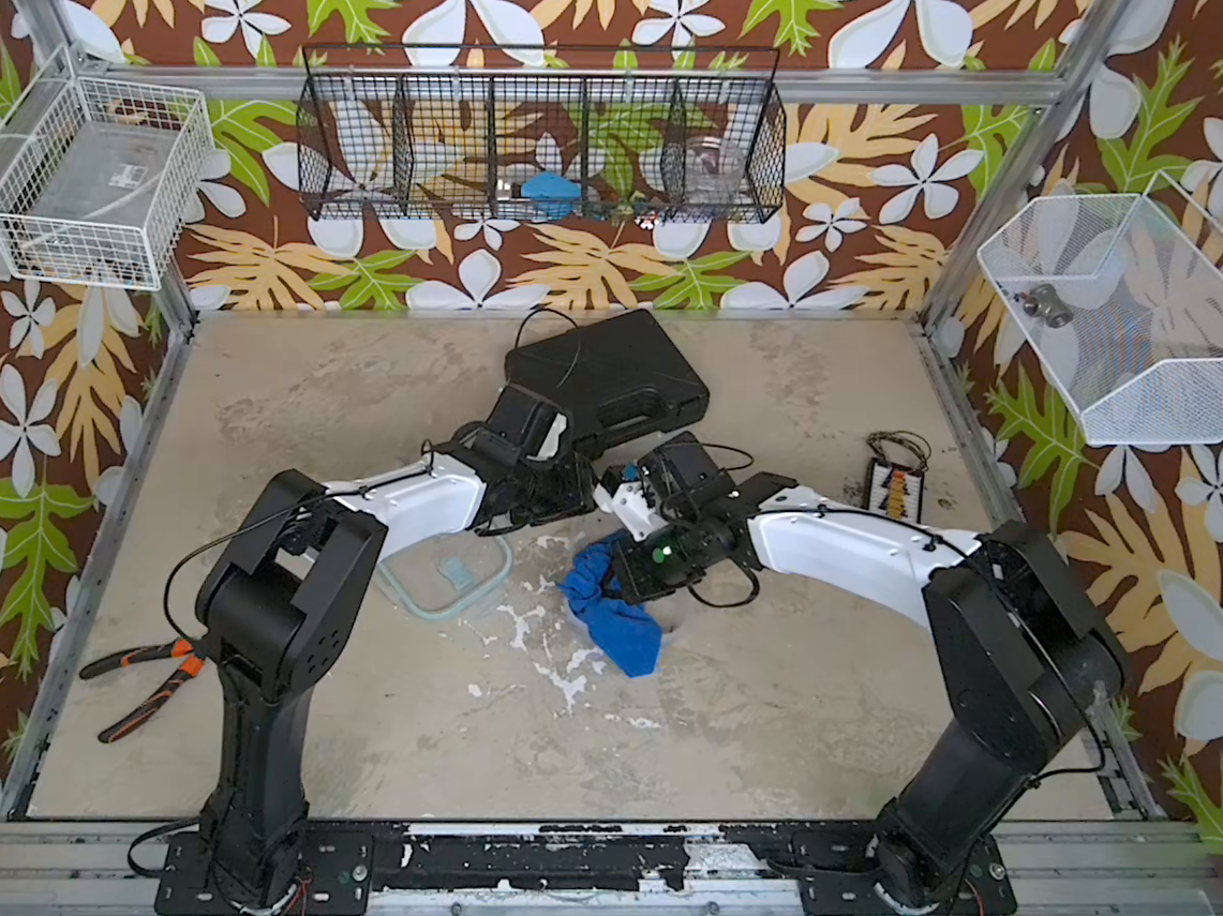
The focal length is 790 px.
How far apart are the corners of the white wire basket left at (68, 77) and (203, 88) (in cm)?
15.0
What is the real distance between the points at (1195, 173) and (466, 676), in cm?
91.3
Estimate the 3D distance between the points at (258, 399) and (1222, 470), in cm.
111.4
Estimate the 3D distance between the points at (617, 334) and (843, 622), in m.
0.480
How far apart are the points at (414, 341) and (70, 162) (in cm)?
50.4
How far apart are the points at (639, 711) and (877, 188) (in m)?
0.767
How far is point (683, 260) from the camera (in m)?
1.189
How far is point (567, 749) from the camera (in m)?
0.834
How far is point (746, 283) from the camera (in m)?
1.220
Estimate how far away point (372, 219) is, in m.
1.131
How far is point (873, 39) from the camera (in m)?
0.917
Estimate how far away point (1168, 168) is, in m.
0.811
